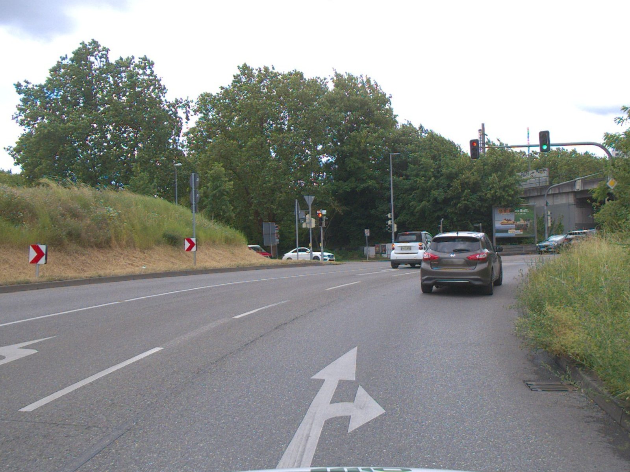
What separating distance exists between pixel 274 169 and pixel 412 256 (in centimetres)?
3490

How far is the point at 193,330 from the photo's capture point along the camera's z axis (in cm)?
999

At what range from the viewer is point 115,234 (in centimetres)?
2482

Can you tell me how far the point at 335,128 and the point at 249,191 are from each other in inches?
443

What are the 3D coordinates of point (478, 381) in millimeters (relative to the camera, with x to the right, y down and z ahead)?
(1775, 1504, 6878)

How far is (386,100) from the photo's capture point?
223 feet

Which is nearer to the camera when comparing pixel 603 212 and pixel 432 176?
pixel 603 212

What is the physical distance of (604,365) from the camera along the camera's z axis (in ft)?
18.1

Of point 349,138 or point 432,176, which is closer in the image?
point 432,176

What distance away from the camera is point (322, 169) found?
63734mm

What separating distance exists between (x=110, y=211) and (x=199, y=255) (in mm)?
5120

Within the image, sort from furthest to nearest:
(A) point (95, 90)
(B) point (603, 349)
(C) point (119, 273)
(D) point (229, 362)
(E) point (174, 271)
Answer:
(A) point (95, 90) → (E) point (174, 271) → (C) point (119, 273) → (D) point (229, 362) → (B) point (603, 349)

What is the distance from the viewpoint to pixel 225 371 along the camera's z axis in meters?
7.13

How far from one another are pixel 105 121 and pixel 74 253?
29627 millimetres

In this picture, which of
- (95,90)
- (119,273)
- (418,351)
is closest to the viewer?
(418,351)

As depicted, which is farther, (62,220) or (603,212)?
(603,212)

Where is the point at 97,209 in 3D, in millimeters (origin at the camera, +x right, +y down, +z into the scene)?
(-8815, -1026, 25885)

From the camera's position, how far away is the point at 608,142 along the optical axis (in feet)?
101

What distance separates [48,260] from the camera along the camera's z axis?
1754 cm

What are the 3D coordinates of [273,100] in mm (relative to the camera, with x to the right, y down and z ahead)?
(-4121, -13012, 63839)

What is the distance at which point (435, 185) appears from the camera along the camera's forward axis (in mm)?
60089

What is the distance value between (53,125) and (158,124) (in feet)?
25.7

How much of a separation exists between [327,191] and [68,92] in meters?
25.0
